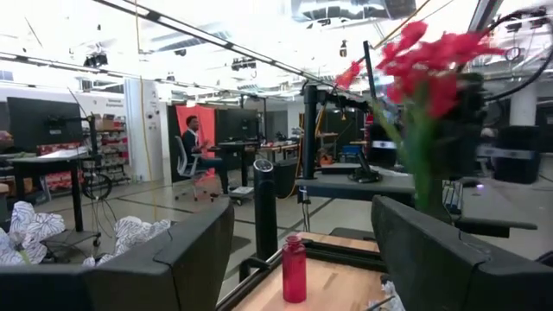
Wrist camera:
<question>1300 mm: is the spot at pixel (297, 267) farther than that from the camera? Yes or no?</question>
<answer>No.</answer>
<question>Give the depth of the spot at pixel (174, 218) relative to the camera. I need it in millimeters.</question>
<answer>About 3716 mm.</answer>
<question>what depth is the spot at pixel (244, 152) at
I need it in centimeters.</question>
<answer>About 478 cm.</answer>
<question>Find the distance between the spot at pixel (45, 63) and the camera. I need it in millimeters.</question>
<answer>About 4609 mm.</answer>
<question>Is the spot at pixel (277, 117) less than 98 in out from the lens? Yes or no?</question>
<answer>No.</answer>
